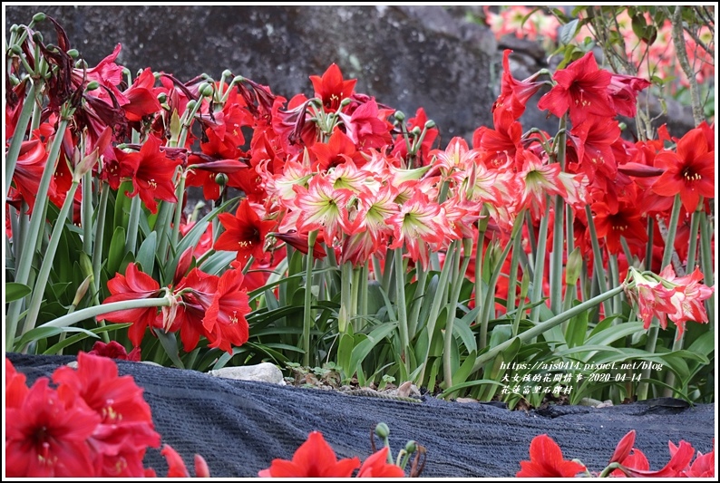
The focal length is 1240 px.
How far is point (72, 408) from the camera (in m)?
1.742
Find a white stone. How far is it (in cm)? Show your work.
Position in the image: (252, 373)
Opposite edges: (208, 371), (282, 374)
Size in the image = sqrt((282 - 208)**2 + (374 - 371)**2) = 74 px
Actual size ~ 15.7 cm
Distance = focal length * actual size / size in the image = 1240 * 15.7 / 74 = 263.1 cm
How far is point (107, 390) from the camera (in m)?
1.785
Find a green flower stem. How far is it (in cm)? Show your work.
Position in the image: (33, 229)
Opposite edges: (7, 349), (63, 108)
Size in the image = sqrt((63 - 7)**2 + (349 - 108)**2) = 247 px
Actual size ~ 46.7 cm
Distance = focal length * actual size / size in the image = 1240 * 46.7 / 247 = 234.4 cm
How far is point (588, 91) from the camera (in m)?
3.042
